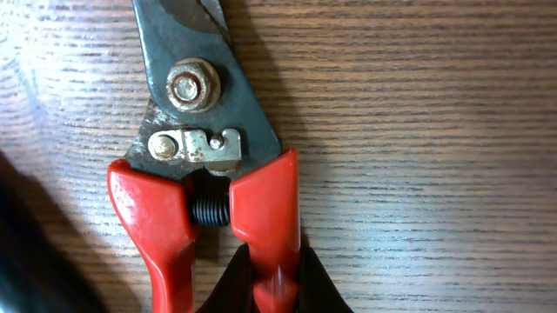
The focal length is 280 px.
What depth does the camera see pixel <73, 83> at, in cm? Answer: 7.7
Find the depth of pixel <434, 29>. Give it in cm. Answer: 7.3
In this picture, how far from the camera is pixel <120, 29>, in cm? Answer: 7.3
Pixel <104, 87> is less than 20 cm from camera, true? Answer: yes
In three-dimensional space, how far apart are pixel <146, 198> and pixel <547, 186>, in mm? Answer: 122
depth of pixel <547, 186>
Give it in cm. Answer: 8.9
